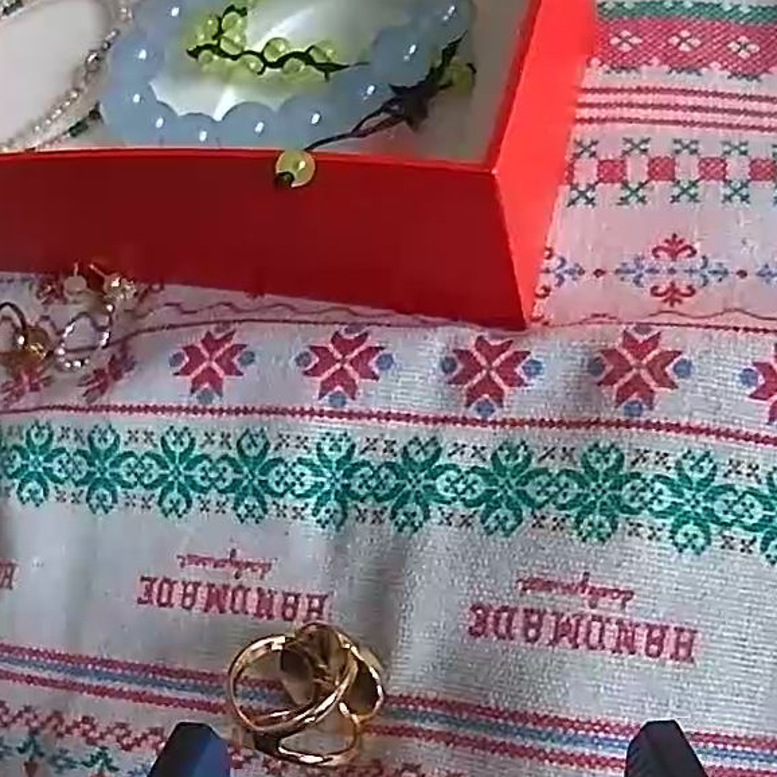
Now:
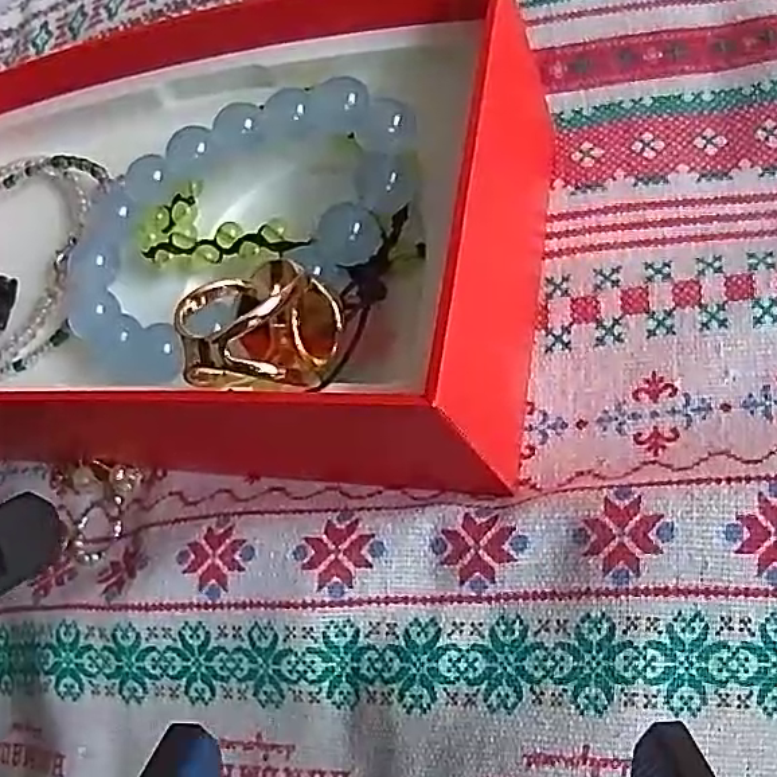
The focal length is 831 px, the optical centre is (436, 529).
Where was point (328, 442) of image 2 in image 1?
[361, 233]
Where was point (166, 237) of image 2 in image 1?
[213, 40]
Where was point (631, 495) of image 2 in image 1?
[650, 331]
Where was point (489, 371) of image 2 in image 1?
[530, 187]
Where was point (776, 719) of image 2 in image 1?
out of view
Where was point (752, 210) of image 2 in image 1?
out of view
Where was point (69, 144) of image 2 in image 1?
out of view
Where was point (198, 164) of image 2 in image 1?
out of view
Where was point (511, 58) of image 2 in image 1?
out of view
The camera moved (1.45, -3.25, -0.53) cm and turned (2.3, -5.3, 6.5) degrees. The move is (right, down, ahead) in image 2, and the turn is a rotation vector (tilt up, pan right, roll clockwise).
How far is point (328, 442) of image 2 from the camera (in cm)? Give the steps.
In image 1: (361, 233)
Lens distortion: too large to triangulate
Estimated depth ≈ 15.9 cm
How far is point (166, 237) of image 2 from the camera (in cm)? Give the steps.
In image 1: (213, 40)
Lens distortion: too large to triangulate
Estimated depth ≈ 17.5 cm
